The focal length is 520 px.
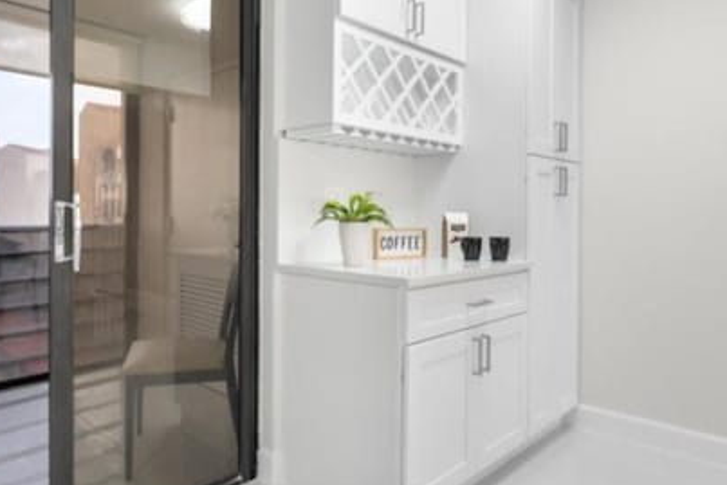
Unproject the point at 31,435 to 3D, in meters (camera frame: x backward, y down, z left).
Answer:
(-2.65, 1.05, 1.80)

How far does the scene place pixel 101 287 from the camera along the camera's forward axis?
1.73 m

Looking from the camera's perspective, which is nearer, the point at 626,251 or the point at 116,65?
the point at 116,65

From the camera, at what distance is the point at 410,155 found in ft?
9.46

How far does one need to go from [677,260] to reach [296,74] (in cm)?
202

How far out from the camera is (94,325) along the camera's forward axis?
1.70 m

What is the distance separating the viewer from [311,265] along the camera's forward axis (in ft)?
6.95

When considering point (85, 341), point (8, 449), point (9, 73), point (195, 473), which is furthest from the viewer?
point (9, 73)

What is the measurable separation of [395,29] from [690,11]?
1.48 m

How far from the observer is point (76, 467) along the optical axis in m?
1.67

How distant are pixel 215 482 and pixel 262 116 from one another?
1561 mm

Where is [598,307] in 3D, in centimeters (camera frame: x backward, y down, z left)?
(-295, 34, -121)

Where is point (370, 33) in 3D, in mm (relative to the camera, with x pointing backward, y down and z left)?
(-2129, -856, -19)

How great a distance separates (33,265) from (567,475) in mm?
3643

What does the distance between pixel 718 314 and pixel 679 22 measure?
4.57 ft

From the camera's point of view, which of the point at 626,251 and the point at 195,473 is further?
the point at 626,251

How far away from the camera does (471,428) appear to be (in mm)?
2147

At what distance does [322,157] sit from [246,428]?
1238mm

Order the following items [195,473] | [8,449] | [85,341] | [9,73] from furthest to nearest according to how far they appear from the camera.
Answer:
1. [9,73]
2. [8,449]
3. [195,473]
4. [85,341]

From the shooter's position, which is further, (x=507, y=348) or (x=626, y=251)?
(x=626, y=251)

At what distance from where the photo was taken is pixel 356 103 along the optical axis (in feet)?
6.94

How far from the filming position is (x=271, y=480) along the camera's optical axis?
86.9 inches

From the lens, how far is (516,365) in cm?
244
